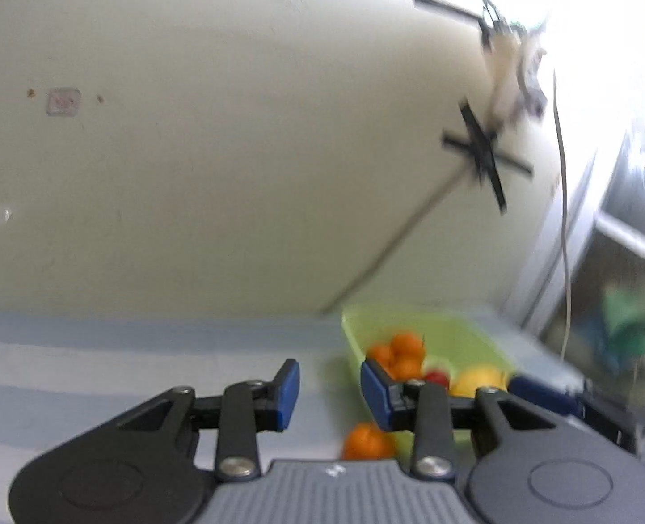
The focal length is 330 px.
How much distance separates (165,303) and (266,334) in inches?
4.61

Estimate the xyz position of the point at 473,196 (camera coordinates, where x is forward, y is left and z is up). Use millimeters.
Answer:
(445, -219, 99)

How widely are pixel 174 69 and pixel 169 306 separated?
0.784 feet

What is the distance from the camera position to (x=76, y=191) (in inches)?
9.50

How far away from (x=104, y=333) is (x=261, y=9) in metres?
0.342

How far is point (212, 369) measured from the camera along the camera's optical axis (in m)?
0.275

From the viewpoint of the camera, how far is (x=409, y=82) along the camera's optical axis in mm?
329

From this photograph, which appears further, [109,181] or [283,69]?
[283,69]

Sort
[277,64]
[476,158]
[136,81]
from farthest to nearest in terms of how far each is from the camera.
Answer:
[476,158], [277,64], [136,81]

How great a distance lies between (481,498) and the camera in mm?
40

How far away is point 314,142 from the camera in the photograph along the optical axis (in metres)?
0.323

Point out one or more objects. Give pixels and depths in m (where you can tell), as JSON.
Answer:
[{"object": "yellow fruit", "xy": [479, 380]}, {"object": "light green basket", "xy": [421, 315], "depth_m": 0.357}]

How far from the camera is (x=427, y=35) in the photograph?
0.307 metres

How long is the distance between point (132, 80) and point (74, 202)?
0.122 metres

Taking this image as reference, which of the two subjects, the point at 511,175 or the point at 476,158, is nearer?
the point at 476,158

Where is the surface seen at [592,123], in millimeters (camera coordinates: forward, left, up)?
(454, -530, 292)

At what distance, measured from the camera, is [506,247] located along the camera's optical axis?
21.17 inches

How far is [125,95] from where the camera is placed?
22.7 cm
